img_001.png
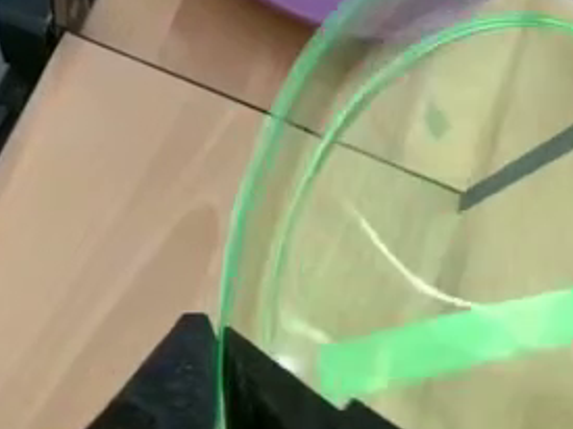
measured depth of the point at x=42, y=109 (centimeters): 28.7
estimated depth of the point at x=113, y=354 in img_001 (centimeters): 26.8
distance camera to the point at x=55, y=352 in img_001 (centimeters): 26.2
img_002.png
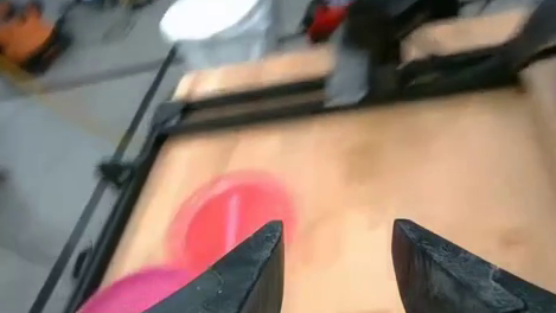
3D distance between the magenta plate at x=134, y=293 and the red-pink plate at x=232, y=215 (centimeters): 14.0
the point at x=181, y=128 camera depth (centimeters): 62.3
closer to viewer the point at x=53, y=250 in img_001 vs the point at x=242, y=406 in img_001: point at x=242, y=406 in img_001
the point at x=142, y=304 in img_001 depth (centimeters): 27.7
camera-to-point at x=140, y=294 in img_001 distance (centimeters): 27.8
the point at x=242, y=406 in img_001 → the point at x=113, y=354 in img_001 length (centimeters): 19.7
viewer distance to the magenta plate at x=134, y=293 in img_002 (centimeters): 43.1
